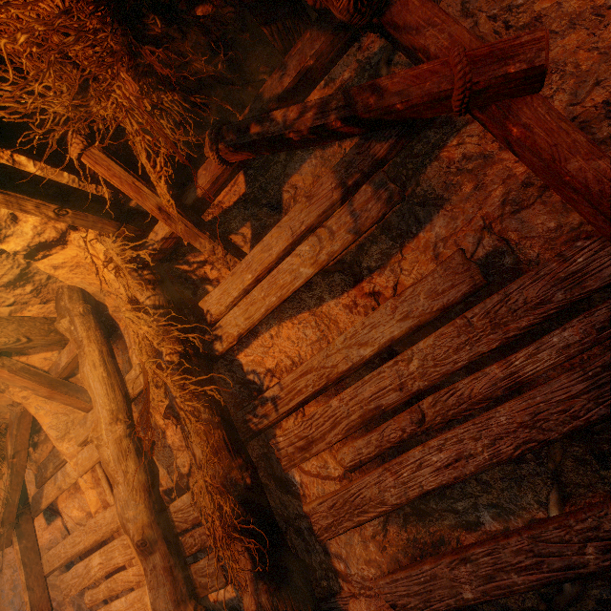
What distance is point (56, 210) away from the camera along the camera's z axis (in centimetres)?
215

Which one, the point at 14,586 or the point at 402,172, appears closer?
the point at 402,172

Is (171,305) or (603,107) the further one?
(171,305)

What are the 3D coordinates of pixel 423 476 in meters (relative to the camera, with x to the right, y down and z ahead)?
(0.68, 0.98, 1.75)

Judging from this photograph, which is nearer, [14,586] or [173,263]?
[173,263]

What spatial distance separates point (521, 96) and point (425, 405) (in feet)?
5.22

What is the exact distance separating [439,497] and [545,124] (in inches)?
84.2

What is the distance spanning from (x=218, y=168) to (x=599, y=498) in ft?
10.4

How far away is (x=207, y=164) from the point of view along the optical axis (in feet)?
7.71

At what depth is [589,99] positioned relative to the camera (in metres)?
1.67

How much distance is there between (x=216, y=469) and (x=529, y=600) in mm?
2031

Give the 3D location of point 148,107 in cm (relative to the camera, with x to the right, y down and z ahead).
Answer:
(-105, -133, 205)

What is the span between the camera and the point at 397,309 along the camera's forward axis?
1854 millimetres

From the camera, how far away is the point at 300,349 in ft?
7.71

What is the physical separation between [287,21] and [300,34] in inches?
5.2

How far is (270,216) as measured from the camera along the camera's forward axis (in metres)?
2.88

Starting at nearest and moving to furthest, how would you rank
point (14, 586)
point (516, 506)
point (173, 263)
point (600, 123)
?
point (600, 123) < point (516, 506) < point (173, 263) < point (14, 586)

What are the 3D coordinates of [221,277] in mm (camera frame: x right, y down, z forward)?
(-809, -270, 2926)

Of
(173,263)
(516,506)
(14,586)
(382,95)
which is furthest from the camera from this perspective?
(14,586)

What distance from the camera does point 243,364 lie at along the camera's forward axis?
2586 millimetres

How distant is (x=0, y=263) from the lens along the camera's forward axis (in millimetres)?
2750

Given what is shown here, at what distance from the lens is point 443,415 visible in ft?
5.66

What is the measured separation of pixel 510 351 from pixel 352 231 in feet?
3.95
